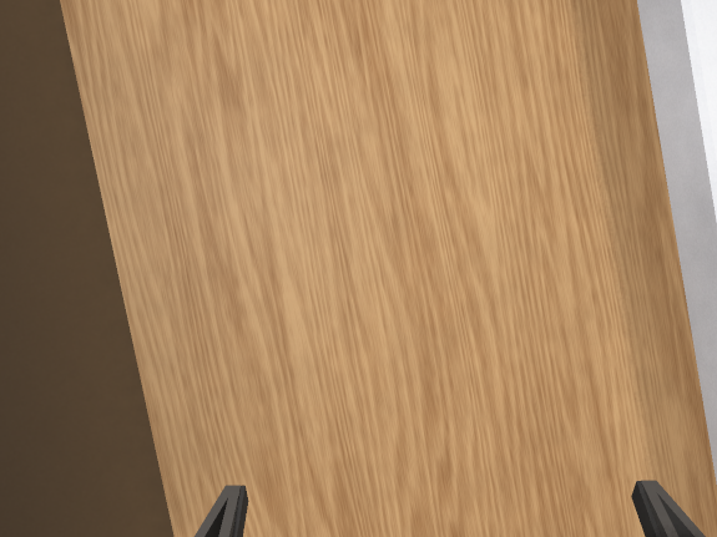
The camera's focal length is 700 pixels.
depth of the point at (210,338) Roughly 850 mm
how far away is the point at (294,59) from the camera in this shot Roughly 850 mm
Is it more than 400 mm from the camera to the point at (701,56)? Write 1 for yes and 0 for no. 0
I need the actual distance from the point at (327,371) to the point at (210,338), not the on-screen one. Roughly 149 mm
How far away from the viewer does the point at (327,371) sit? Roughly 865 mm
